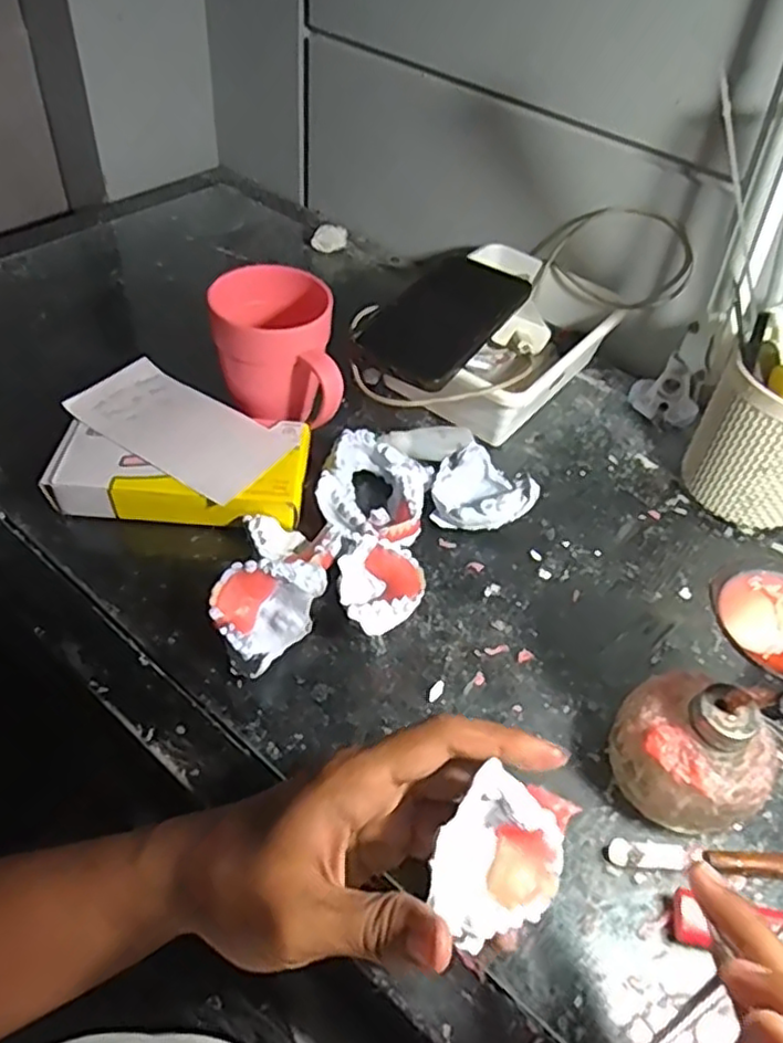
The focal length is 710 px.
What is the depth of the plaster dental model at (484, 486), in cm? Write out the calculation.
Edge pixels: (430, 488), (540, 488)
Actual size ≈ 7.6 cm
Apparent size = 540 - 430 = 110 px
Distance = focal length * actual size / apparent size = 710 * 7.6 / 110 = 49.1 cm
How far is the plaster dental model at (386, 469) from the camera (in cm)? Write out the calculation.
Edge pixels: (323, 467), (422, 514)
Actual size ≈ 7.4 cm
Apparent size = sqrt((422 - 323)^2 + (514 - 467)^2) = 110 px
Distance = focal length * actual size / apparent size = 710 * 7.4 / 110 = 47.8 cm
